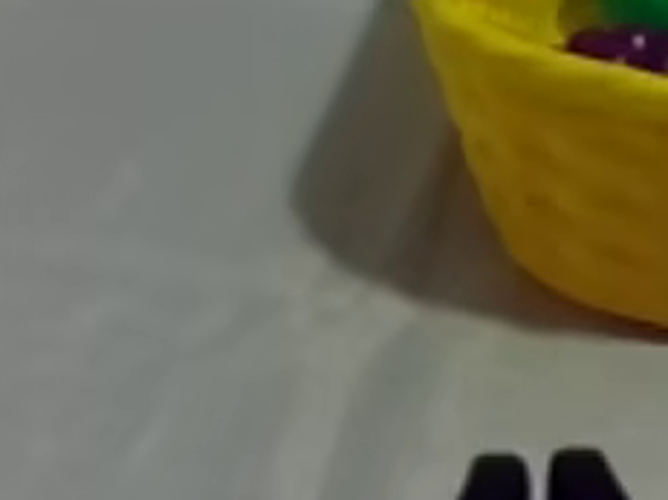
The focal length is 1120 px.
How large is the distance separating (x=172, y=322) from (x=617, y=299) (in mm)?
149

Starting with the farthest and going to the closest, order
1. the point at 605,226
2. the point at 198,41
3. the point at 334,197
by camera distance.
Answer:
the point at 198,41 → the point at 334,197 → the point at 605,226

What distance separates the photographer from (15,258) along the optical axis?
0.412 meters

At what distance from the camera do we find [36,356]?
1.230 feet

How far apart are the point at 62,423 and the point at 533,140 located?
174 mm

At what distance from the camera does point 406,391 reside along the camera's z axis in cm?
34.7

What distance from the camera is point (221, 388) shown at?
1.172 ft

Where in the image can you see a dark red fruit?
(628, 44)

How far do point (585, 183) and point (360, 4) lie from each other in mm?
235

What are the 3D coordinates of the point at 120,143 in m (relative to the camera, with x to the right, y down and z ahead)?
(-0.089, -0.043, 0.458)

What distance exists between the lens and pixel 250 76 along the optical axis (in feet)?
1.581

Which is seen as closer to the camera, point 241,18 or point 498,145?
point 498,145

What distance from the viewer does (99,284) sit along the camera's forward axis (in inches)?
15.67

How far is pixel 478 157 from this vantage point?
33.7 centimetres

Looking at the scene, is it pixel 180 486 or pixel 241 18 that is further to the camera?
pixel 241 18

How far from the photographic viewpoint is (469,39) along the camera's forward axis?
0.970ft

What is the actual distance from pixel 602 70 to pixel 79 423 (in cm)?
19.6

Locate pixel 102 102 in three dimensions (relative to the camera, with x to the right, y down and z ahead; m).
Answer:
(-0.102, -0.063, 0.481)
